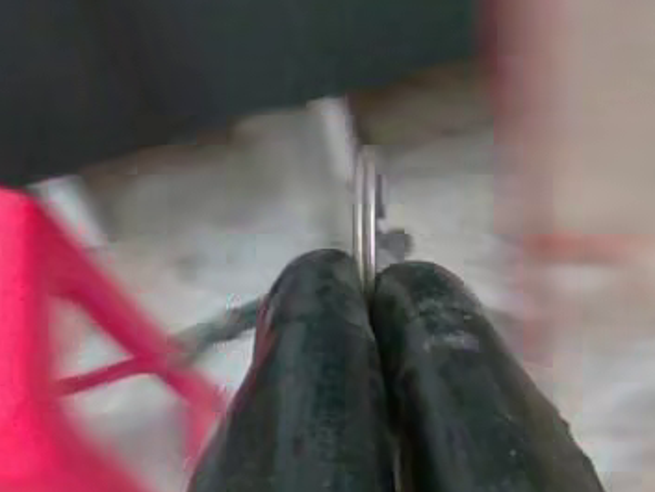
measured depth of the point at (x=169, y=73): 900 mm
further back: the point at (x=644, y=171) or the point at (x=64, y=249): The point at (x=64, y=249)
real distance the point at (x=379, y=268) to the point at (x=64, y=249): 586 mm
